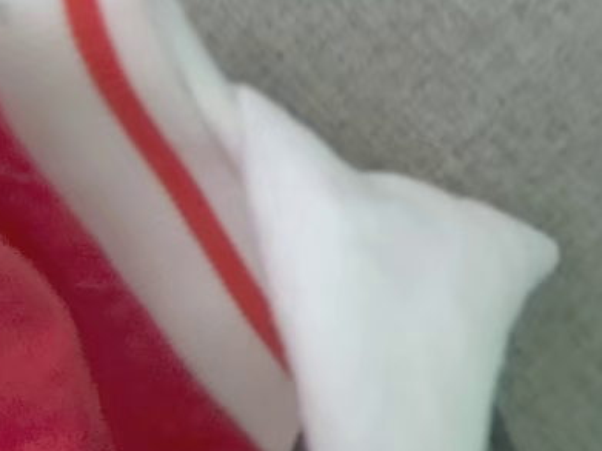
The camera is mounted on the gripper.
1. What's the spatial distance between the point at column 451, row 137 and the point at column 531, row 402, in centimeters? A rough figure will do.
~4 cm
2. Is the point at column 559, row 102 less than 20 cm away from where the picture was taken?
Yep.
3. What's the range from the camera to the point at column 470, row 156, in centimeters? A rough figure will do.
The point at column 470, row 156 sits about 10 cm away.
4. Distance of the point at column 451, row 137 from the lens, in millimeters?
Roughly 105 mm.
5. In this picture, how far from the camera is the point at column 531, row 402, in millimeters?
Approximately 101 mm.
